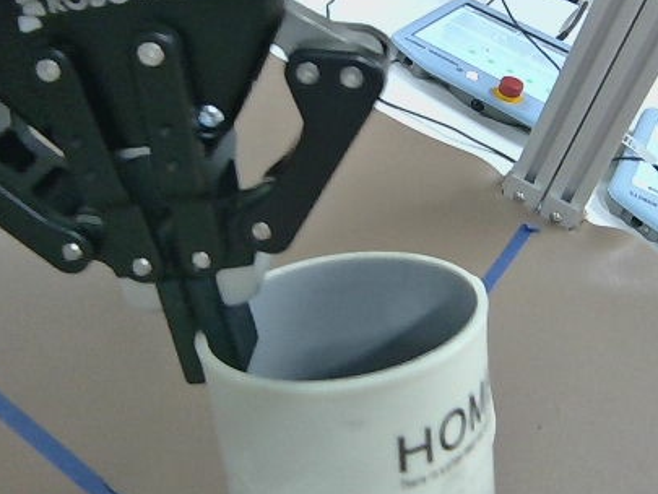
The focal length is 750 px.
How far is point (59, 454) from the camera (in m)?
0.380
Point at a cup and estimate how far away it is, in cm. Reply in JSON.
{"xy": [356, 421], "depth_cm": 17.7}
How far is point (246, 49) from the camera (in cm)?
17.0
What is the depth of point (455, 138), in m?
0.864
